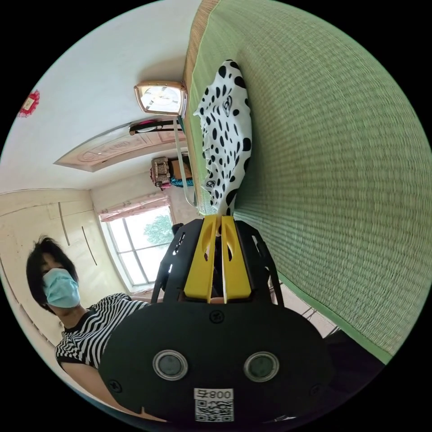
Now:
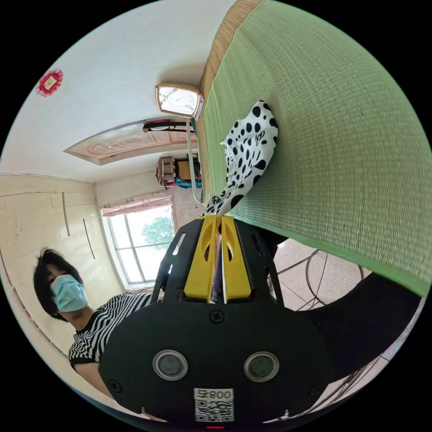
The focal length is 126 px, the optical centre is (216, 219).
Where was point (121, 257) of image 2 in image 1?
[123, 261]
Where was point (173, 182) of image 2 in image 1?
[168, 182]
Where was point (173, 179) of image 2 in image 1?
[168, 180]
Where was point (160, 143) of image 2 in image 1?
[151, 144]
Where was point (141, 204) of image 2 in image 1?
[138, 207]
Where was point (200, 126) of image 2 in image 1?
[187, 123]
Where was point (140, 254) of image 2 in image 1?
[141, 256]
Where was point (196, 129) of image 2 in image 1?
[184, 127]
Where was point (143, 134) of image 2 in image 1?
[132, 137]
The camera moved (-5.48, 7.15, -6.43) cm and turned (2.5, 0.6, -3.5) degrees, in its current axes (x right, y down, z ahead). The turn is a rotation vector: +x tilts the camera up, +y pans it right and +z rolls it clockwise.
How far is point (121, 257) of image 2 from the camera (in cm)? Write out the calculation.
In image 1: (123, 261)
Lens distortion: too large to triangulate
Depth ~ 310.1 cm
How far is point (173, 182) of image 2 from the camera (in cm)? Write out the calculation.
In image 1: (168, 182)
Lens distortion: small
With the camera's turn undone = (168, 182) rotated by (-2.5, -0.6, 3.5) degrees = (169, 185)
Disparity in x = 169 - 173 = -4 px, too small to triangulate
Depth ~ 235.4 cm
